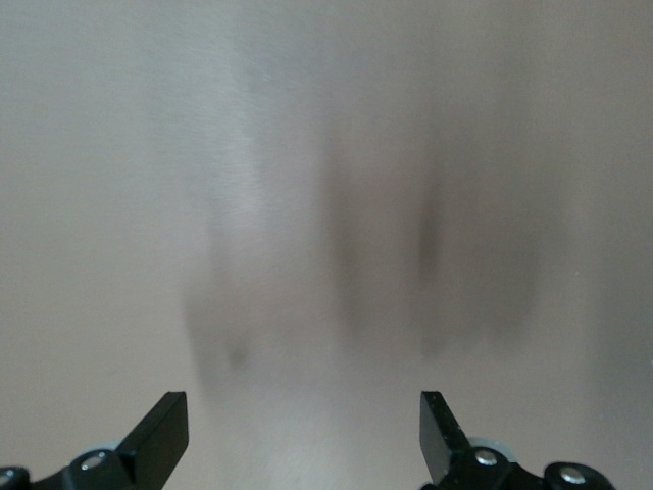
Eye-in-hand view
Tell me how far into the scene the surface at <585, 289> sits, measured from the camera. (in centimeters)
Around 18.2 centimeters
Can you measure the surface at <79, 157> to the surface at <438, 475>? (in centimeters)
Around 18.4 centimeters
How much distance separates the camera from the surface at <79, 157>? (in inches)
Around 6.6 inches
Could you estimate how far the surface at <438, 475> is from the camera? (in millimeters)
Around 121 millimeters
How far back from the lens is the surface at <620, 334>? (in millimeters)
Around 188 millimeters
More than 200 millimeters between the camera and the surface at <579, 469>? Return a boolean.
False
